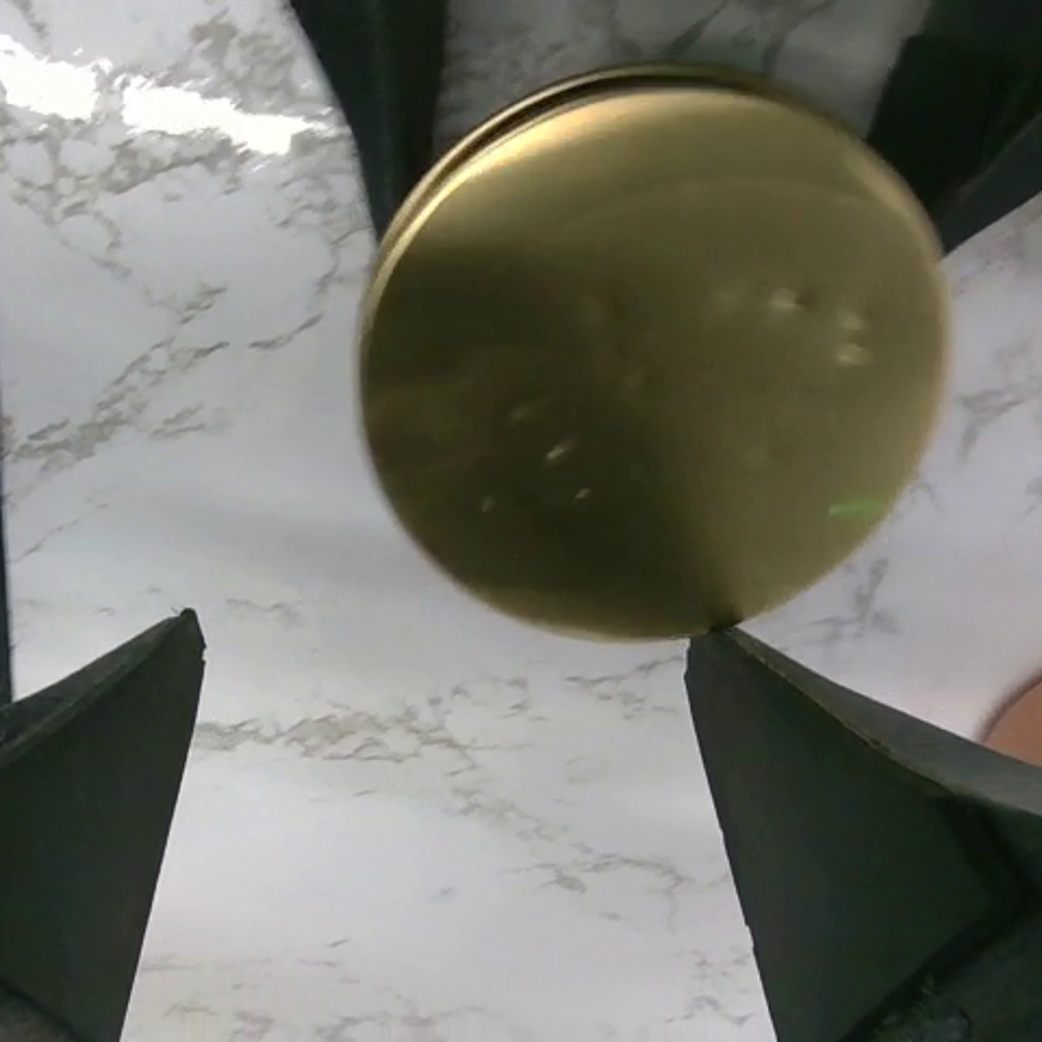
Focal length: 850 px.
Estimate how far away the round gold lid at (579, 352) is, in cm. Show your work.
True size ~ 7.9 cm
Edge pixels: (363, 352), (945, 352)
Size in the image = 945 - 363 = 582 px
Distance = focal length * true size / size in the image = 850 * 7.9 / 582 = 11.5 cm
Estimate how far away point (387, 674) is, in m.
0.229
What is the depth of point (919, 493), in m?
0.198
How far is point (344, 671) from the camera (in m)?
0.229
